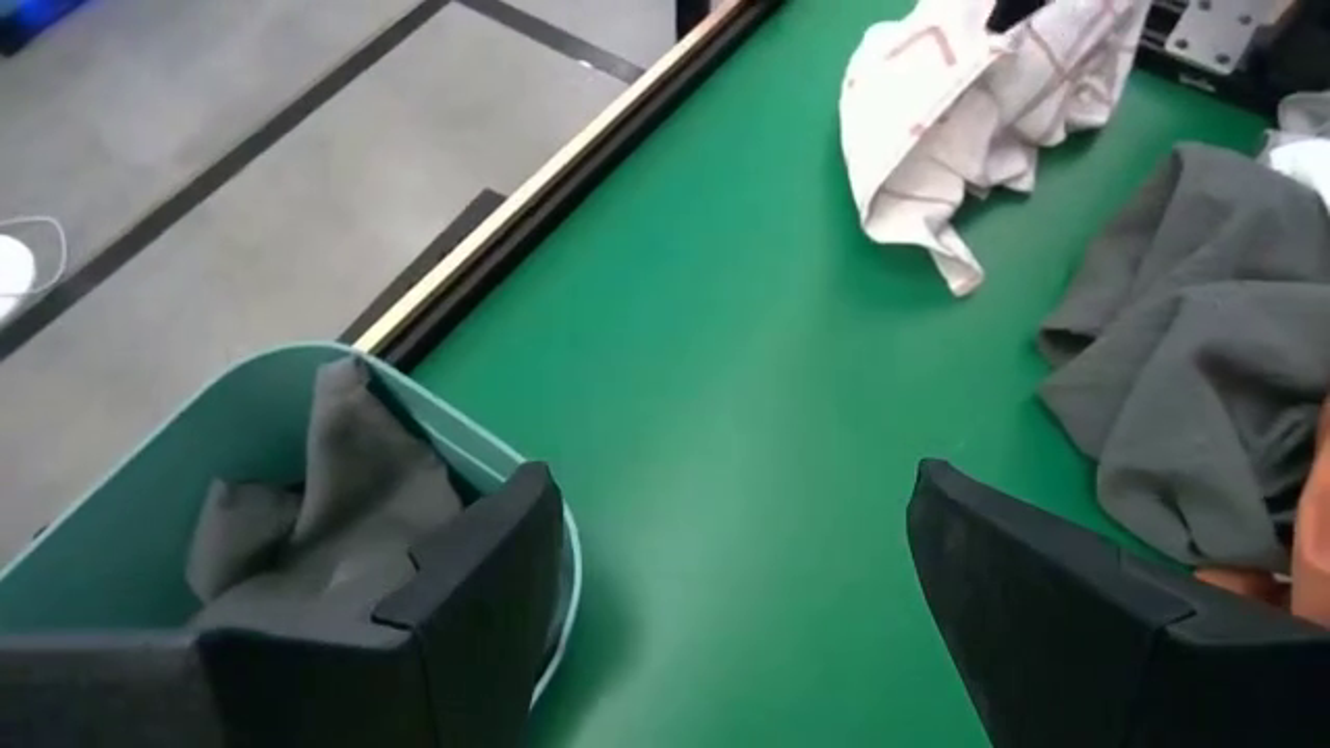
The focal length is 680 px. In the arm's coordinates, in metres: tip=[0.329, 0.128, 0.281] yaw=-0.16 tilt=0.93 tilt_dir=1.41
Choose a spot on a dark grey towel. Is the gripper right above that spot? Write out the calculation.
Dark grey towel: pixel (312, 518)
Going straight down, the gripper lands at: (696, 715)
Error right in the picture ≈ -0.186 m
Error up in the picture ≈ 0.077 m
Picture right, in the arm's axes = (cos(yaw), sin(yaw)) = (cos(-0.16), sin(-0.16)) = (0.987, -0.159)
Picture up, in the arm's axes = (-sin(yaw), cos(yaw)) = (0.159, 0.987)
Move = error right × picture right + error up × picture up = -0.186 × (0.987, -0.159) + 0.077 × (0.159, 0.987) = (-0.171, 0.106) m
Target = tip + move = (0.329, 0.128) + (-0.171, 0.106) = (0.158, 0.234) m
Distance to move = √((-0.171)² + 0.106²) = 0.201 m
Lined up (within 0.02 m)? 0.201 ≥ 0.02, so no
